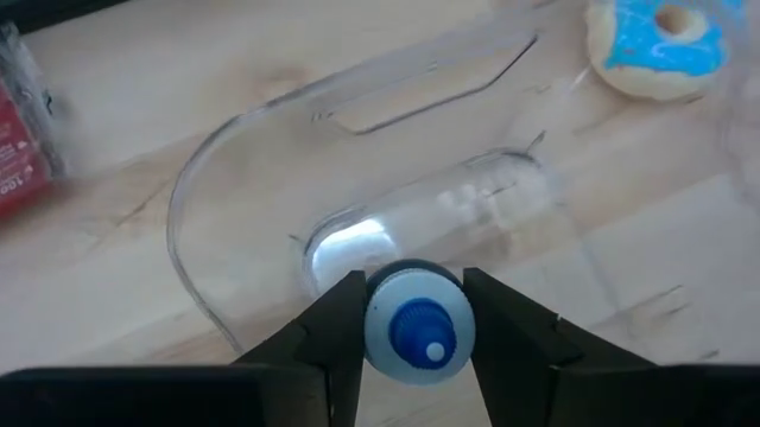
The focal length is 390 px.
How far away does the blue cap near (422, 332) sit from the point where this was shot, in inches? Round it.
Roughly 3 inches.
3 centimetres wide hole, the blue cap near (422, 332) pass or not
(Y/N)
Y.
